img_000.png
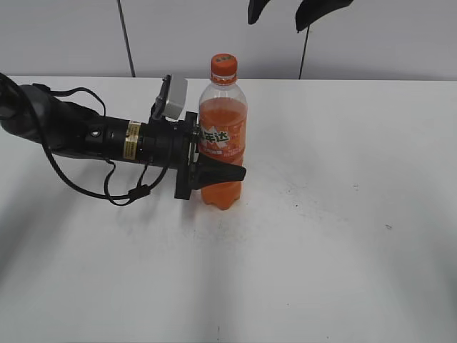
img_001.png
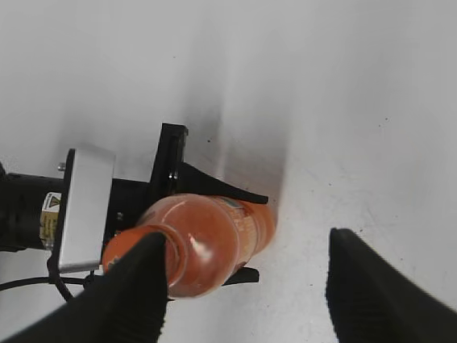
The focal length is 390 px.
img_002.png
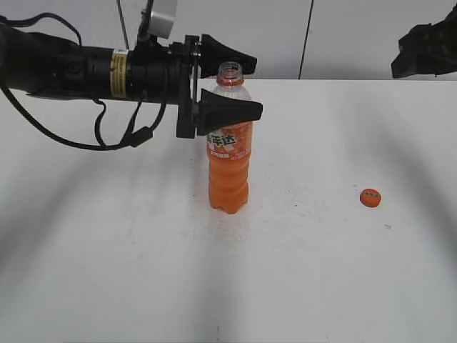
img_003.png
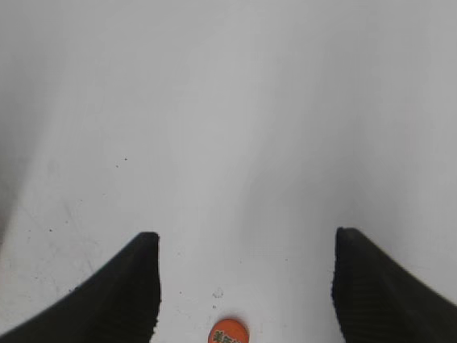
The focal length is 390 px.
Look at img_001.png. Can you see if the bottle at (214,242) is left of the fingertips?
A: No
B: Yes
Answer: B
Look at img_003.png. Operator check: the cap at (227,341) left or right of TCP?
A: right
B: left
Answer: B
